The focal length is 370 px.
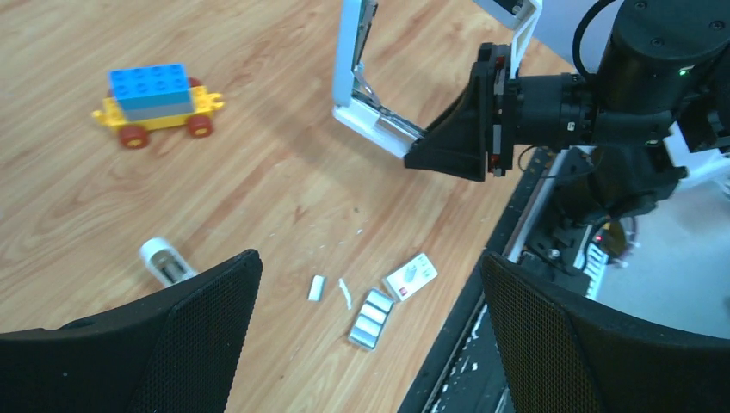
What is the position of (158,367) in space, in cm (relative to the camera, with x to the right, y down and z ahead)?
(-4.6, 3.4, 7.9)

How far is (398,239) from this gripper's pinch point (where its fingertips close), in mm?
287

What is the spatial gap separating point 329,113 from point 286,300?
0.234 m

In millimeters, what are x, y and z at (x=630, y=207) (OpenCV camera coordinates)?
(284, -3, 404)

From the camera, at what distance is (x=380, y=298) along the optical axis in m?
0.391

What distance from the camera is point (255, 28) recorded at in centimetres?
47.9

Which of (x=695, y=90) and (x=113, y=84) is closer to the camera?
(x=695, y=90)

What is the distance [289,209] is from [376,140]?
0.415ft

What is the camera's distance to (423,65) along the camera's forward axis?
0.538 m

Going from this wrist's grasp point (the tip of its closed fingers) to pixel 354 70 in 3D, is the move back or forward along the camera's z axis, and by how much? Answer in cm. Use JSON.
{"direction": "forward", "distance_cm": 16.0}

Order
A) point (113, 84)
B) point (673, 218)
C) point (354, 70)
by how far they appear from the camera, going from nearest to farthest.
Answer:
point (354, 70)
point (113, 84)
point (673, 218)

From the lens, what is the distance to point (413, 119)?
0.500 metres

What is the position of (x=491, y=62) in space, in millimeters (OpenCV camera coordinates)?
(91, -112, 281)

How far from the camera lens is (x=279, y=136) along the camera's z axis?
1.433 ft

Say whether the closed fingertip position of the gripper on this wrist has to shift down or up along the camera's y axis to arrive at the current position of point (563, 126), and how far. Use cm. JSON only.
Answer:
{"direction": "up", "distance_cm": 8.3}

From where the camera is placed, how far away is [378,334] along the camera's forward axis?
0.380 m

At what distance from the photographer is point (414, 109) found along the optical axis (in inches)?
19.94

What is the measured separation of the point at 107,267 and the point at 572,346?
0.391m

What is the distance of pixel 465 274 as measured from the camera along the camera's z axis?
44.3 centimetres

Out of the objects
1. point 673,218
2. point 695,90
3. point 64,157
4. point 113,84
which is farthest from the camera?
point 673,218

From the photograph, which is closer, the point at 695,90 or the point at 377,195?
the point at 695,90

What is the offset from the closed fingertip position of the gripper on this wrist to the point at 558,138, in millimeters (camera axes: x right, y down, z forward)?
(149, -75, 144)

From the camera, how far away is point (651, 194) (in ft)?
1.280

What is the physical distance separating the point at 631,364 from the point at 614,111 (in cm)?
25.3

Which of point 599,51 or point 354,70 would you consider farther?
point 599,51

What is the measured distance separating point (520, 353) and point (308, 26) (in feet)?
1.667

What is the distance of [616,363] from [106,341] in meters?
0.090
